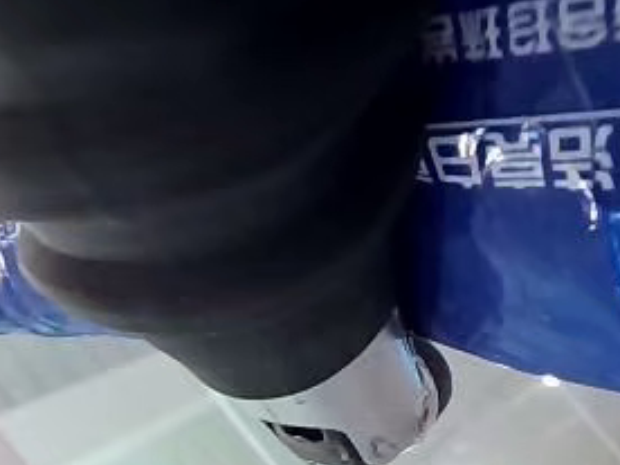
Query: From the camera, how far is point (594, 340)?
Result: 6.7 cm
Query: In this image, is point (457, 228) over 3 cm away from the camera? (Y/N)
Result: Y
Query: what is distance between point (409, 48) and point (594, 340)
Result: 3.5 cm
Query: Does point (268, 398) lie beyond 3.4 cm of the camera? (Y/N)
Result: Y
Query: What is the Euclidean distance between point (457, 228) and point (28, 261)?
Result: 4.5 cm
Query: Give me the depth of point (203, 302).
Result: 7.1 cm
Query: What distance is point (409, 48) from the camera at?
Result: 6.9 cm
